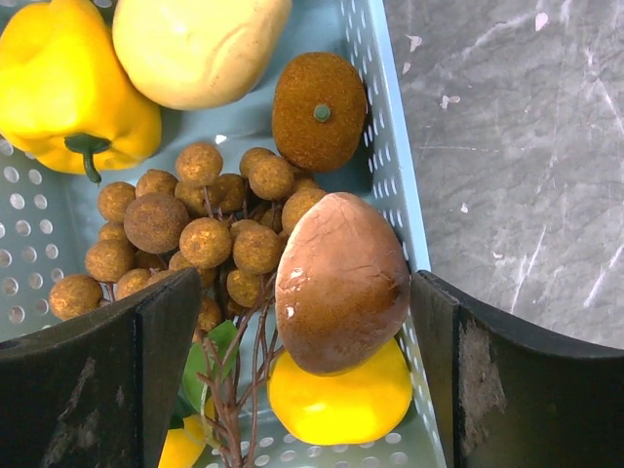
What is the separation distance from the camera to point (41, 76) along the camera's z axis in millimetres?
172

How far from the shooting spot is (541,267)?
0.239 metres

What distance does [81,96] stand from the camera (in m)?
0.172

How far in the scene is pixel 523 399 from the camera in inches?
2.70

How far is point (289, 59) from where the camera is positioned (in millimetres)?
231

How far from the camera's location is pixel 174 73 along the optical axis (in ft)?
0.572

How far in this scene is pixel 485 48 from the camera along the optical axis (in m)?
0.233

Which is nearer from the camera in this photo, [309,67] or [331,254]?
[331,254]

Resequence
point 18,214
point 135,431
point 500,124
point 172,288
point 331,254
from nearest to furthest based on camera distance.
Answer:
point 135,431 < point 172,288 < point 331,254 < point 18,214 < point 500,124

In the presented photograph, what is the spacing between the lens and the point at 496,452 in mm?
79

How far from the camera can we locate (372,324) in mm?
144

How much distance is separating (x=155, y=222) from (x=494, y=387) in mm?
146

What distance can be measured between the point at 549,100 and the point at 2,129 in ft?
0.975

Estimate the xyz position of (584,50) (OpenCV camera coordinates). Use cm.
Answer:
(16.2, -11.1, 23.2)

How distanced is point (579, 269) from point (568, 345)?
210 millimetres

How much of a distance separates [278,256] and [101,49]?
0.130 m

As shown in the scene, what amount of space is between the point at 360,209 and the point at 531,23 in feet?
0.604

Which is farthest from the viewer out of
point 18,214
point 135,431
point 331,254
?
point 18,214

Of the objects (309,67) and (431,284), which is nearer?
(431,284)

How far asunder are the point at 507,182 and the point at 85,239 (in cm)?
26.7

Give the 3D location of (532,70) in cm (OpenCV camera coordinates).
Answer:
(13.1, -9.9, 23.3)

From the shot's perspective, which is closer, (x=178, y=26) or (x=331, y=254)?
(x=331, y=254)

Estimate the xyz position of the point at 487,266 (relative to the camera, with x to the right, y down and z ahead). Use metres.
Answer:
(0.105, 0.022, 0.240)
